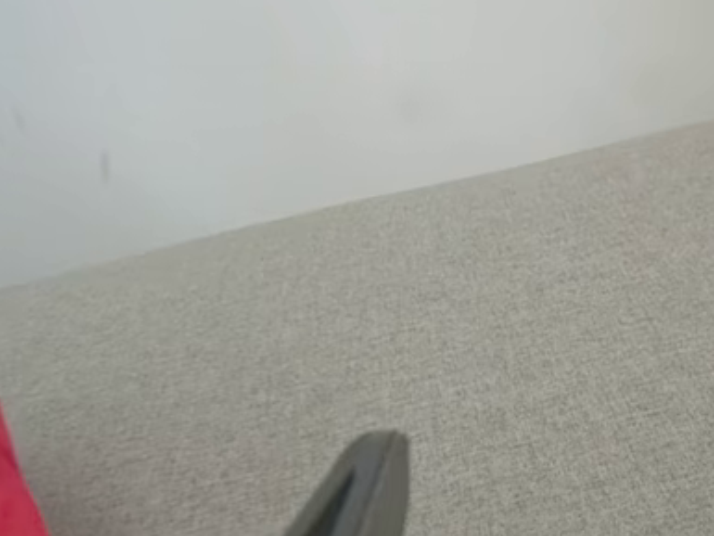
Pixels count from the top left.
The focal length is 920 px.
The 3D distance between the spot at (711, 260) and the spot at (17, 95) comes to 43 centimetres.
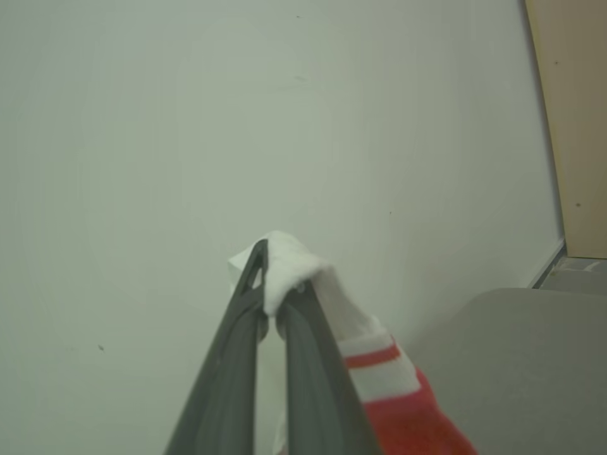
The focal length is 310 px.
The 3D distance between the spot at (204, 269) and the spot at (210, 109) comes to 24 centimetres.
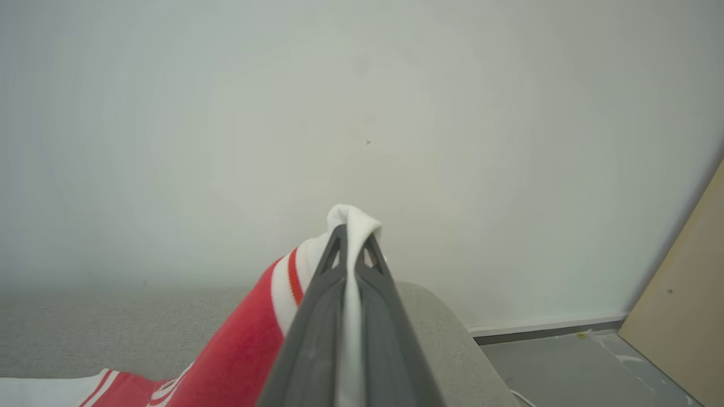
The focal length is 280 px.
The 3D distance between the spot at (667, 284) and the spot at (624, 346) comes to 21 centimetres.
